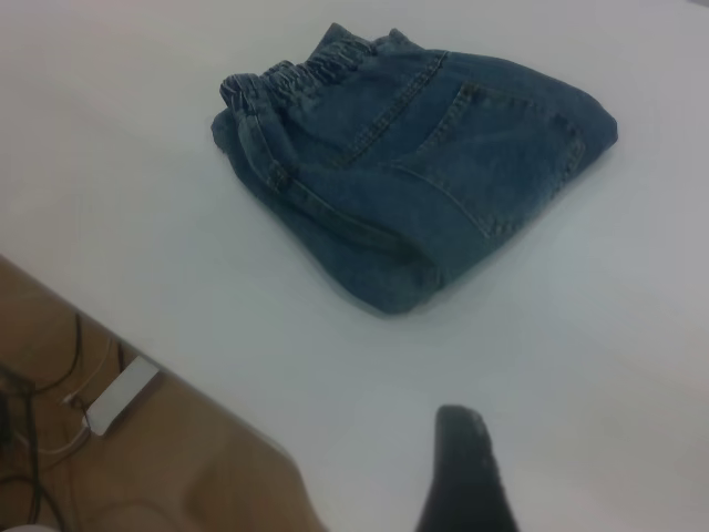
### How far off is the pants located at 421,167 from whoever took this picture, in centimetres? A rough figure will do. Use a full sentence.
In this image, the depth of the pants located at 421,167 is roughly 50 centimetres.

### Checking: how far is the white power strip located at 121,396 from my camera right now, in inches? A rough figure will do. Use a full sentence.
Measured from the camera, the white power strip located at 121,396 is 59 inches away.

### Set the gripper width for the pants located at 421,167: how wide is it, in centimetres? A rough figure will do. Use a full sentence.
The real width of the pants located at 421,167 is roughly 22 centimetres.

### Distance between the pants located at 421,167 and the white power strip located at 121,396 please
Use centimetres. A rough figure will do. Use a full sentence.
A string stretched from the pants located at 421,167 to the white power strip located at 121,396 would measure 119 centimetres.

